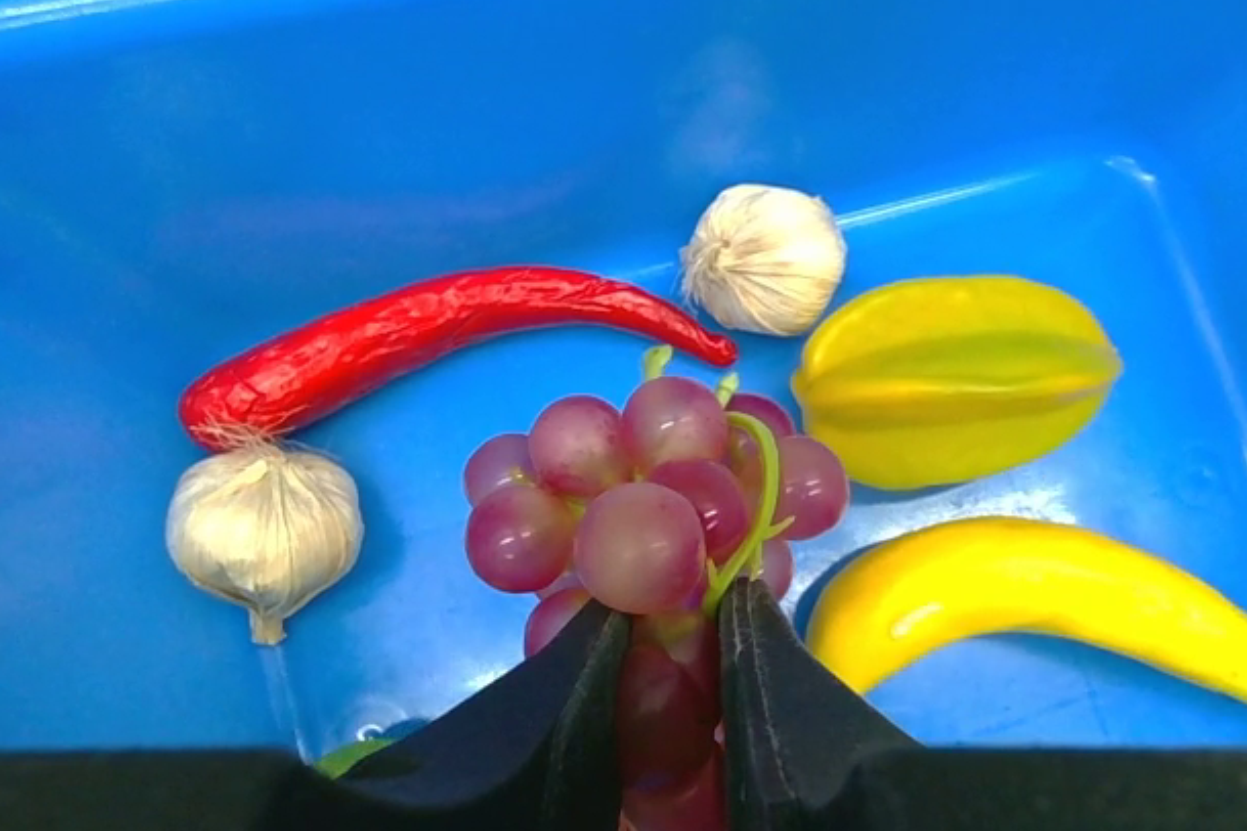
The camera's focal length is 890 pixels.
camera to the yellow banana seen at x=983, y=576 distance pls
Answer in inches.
About 9.8 in.

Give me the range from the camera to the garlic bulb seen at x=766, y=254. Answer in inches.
Maybe 10.0 in.

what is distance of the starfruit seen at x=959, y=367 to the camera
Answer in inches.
Around 9.6 in.

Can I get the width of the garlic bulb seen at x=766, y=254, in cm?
4.6 cm

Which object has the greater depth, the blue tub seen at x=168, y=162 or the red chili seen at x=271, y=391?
The red chili, it's more distant.

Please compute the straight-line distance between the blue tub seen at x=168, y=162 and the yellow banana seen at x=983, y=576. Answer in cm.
Best guess: 22.4 cm.

